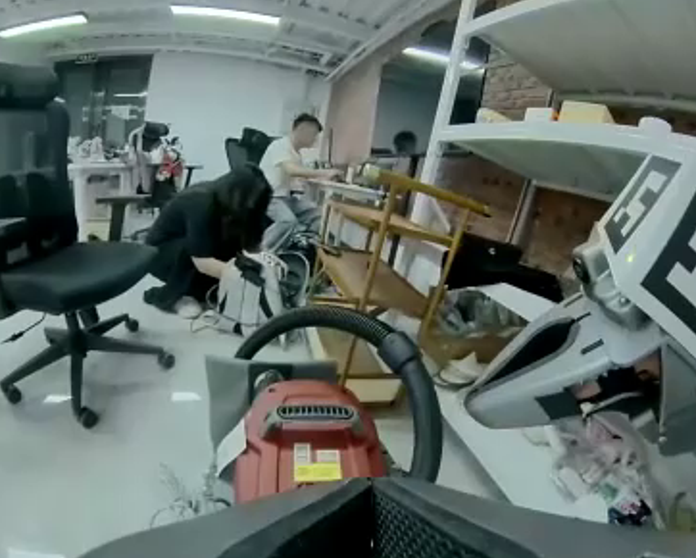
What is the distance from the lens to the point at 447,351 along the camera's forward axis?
3.215 feet

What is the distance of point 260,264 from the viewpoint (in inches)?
47.43

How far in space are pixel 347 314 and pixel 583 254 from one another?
33.1 centimetres

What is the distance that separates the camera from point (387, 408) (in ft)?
3.33

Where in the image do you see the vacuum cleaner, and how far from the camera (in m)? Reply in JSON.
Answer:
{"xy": [304, 443], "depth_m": 0.342}

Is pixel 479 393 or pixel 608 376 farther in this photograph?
pixel 479 393

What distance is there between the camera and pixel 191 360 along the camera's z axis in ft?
3.58

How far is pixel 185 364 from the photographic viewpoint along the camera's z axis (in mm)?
1063

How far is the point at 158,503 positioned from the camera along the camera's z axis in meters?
0.52

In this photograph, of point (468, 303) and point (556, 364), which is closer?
point (556, 364)

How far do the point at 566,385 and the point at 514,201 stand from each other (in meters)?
1.56

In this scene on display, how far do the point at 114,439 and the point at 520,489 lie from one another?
3.835 ft

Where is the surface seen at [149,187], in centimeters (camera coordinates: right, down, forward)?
(-180.6, -89.3, 240.9)

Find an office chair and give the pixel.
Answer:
(62,262)

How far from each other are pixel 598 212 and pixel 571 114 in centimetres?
61.5

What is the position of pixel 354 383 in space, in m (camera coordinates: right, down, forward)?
(0.021, 0.350, 0.927)

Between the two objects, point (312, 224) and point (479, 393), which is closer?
point (479, 393)

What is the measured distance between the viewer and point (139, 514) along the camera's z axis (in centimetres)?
47.4

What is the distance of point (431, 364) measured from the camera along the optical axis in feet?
3.35
